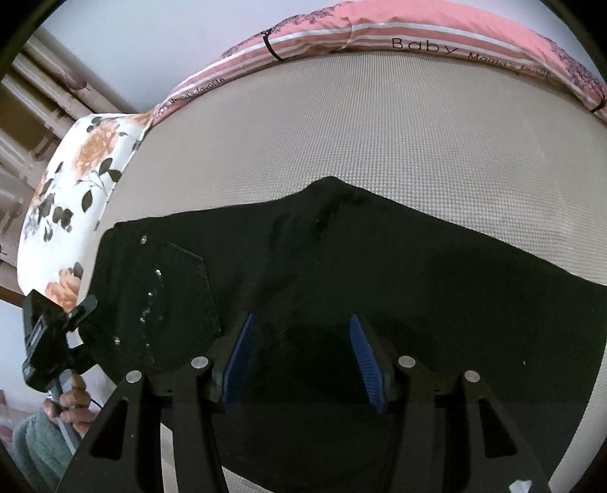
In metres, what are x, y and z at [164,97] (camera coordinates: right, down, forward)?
(-0.504, -0.590, 0.601)

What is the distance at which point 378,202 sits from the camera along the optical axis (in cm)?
14.7

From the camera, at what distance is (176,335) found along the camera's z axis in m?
0.167

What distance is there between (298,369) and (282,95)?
30.9 cm

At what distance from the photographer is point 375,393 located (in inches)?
2.77

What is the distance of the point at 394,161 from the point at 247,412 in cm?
21.3

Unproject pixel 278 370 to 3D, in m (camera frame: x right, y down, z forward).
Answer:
(-0.014, 0.069, 0.131)

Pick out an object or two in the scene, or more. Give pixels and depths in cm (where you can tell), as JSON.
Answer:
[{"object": "pink striped quilt", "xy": [417, 38]}, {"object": "sequined back pocket", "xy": [170, 303], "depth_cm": 17.5}, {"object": "floral pillow", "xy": [76, 182]}, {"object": "beige textured mattress", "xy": [379, 125], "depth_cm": 18.5}]

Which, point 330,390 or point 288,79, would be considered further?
point 288,79

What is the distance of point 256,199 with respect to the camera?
206 mm

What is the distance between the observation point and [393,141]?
17.4 cm

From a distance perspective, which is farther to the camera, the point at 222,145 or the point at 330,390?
the point at 222,145

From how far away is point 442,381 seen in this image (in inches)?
2.62

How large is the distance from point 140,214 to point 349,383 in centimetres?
35.9

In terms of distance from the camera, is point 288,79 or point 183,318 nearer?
point 183,318

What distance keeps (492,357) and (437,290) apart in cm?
5.6

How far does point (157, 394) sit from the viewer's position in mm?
60

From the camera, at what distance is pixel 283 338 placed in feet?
0.444
